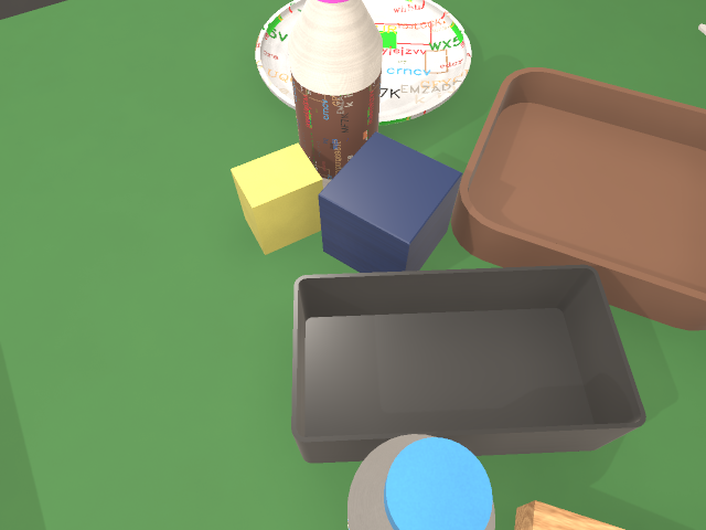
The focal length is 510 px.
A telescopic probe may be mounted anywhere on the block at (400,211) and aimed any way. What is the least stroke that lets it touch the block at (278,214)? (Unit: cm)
1.0
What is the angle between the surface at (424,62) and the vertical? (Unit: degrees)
90
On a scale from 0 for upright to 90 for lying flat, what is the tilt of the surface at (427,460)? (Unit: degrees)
90
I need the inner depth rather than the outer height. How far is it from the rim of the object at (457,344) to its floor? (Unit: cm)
5.1
